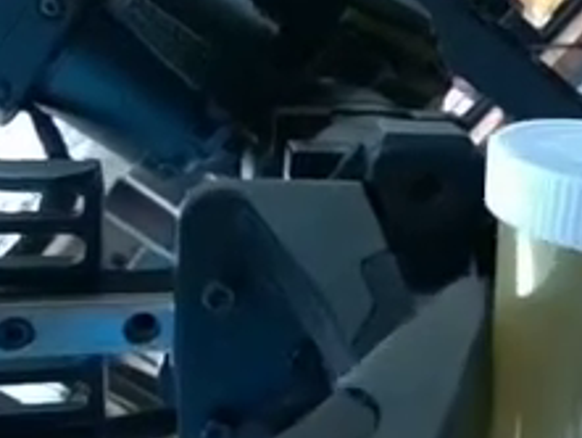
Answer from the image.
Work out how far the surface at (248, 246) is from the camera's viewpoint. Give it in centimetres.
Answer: 14.5cm
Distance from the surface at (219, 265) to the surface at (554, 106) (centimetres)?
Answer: 41.4cm
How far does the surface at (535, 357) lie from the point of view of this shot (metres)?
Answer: 0.088m
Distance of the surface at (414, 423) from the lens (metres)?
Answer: 0.069m
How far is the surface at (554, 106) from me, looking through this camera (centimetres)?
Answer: 51.4cm
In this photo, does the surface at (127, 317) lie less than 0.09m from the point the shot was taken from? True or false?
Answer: false
